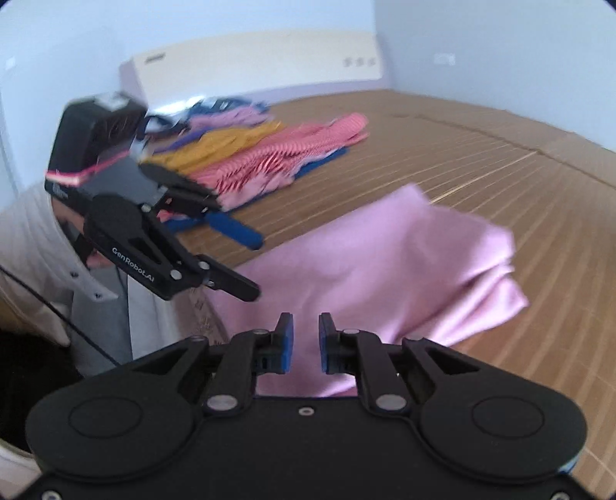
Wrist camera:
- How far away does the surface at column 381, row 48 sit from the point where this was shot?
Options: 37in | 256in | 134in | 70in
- 70in
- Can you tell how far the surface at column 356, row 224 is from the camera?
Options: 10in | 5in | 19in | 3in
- 10in
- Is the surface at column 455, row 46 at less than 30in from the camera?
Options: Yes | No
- No
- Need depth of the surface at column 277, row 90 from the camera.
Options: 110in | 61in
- 61in
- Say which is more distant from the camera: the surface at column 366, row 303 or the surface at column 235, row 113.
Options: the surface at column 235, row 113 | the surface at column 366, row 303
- the surface at column 235, row 113
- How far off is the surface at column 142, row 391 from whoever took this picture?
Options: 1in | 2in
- 2in
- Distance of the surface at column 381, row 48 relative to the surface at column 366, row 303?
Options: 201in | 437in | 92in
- 92in
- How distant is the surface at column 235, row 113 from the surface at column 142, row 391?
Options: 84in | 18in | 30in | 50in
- 50in
